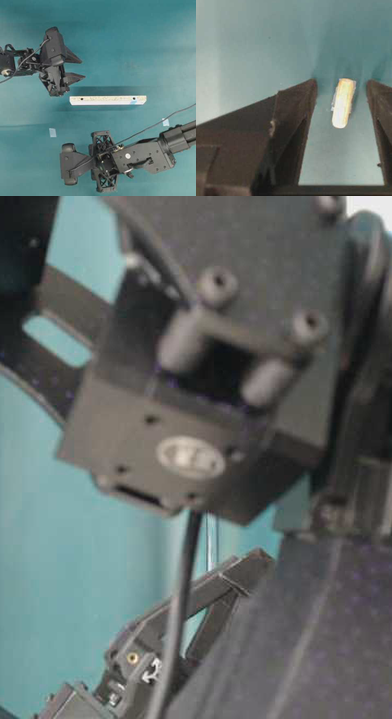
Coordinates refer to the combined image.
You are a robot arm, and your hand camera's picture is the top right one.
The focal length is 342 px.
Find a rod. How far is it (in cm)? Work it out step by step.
Position in the image: (342, 102)
Edge pixels: (336, 128), (348, 78)
Span in the image = √((348 - 336)² + (128 - 78)²) = 51 px
Physical span ≈ 2.5 cm
Depth = focal length × physical span / span in the image = 342 × 2.5 / 51 = 16.8 cm
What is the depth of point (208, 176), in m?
0.08
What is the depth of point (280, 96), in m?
0.12
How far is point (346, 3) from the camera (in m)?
0.16
